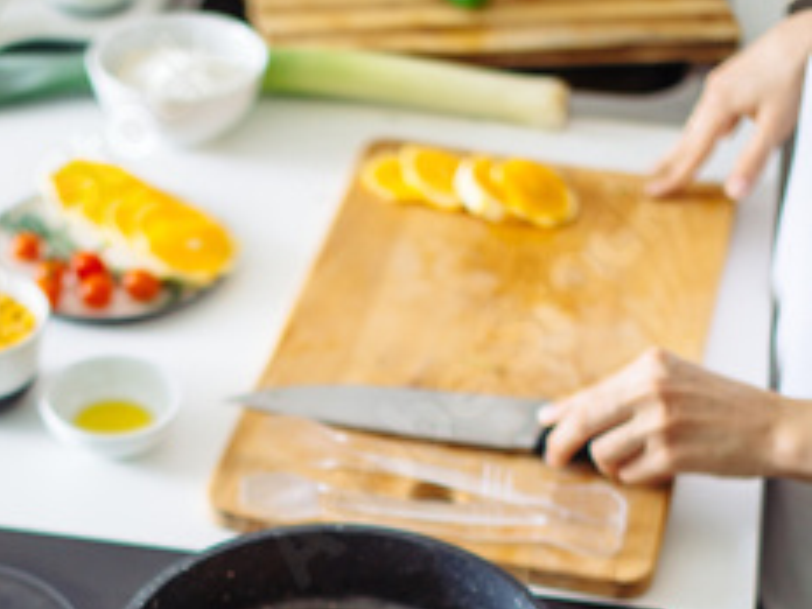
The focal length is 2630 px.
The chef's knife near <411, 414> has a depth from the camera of 174 centimeters.
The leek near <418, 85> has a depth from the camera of 202 centimeters.
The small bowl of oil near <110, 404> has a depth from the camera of 177 centimeters.
